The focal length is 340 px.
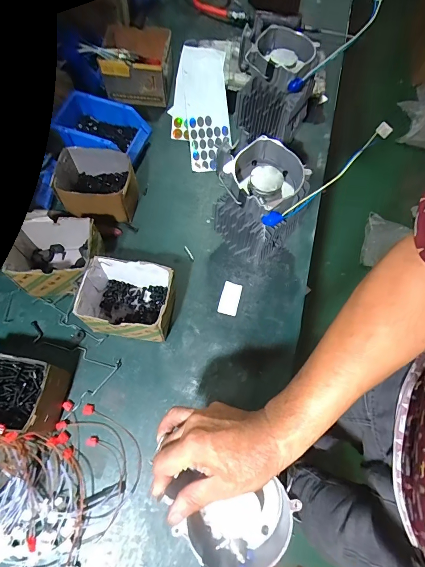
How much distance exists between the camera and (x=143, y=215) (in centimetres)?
70.9

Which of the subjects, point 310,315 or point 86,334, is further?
point 310,315

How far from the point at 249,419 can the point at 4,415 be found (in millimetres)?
403

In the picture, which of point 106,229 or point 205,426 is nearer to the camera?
point 205,426

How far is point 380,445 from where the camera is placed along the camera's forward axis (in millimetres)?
507

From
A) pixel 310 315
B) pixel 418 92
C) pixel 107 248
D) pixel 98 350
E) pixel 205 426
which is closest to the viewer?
pixel 205 426

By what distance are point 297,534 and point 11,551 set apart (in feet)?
2.03

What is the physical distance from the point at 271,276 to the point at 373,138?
0.29m

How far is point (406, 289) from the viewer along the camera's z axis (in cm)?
29.3

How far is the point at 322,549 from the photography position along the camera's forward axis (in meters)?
0.69

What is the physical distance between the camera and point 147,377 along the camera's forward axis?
1.939 ft

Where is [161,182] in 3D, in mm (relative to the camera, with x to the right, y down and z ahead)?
(-111, -219, 739)

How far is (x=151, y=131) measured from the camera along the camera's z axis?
73.8 cm

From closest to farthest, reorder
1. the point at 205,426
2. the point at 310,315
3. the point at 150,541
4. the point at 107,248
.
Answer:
the point at 205,426, the point at 150,541, the point at 107,248, the point at 310,315

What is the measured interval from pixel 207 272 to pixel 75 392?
0.32 meters

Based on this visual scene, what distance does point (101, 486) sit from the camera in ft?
1.72

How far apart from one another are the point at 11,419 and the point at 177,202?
0.50 m

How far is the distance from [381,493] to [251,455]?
28.8cm

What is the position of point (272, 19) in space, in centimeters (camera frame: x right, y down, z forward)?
(14.9, -65.4, 84.2)

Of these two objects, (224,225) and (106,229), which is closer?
(224,225)

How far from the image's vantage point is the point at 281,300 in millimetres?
656

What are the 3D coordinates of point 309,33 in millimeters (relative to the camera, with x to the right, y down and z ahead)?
(244, -628, 852)

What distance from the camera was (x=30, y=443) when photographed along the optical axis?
0.53 m
